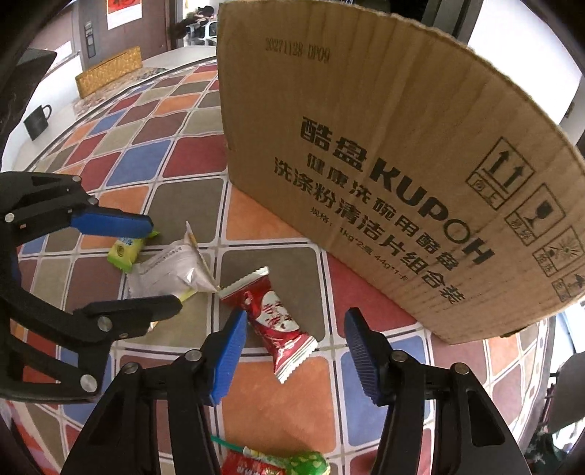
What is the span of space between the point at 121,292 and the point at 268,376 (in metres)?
0.121

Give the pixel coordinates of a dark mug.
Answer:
(36, 121)

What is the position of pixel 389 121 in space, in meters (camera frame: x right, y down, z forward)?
(0.033, -0.046, 0.065)

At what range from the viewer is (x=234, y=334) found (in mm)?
97

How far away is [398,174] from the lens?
79mm

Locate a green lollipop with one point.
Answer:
[292, 462]

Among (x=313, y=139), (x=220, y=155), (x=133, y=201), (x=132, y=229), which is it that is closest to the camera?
(x=313, y=139)

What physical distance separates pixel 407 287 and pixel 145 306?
0.474 feet

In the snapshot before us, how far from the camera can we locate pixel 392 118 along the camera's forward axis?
2.49 inches

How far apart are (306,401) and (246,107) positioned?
0.173m

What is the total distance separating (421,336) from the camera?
141 mm

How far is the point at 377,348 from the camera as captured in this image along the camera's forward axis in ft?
0.270

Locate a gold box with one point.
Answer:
[108,68]

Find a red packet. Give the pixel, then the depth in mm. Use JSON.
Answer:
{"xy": [278, 321], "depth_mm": 118}

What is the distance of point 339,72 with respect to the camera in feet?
0.199

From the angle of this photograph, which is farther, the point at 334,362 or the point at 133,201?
the point at 133,201

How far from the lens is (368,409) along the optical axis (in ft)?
0.373

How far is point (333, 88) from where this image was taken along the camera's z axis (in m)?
0.068

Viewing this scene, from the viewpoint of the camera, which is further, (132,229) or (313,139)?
(132,229)

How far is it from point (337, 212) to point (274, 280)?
6.2cm

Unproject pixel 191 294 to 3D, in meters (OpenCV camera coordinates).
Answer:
(-0.066, 0.027, 0.129)
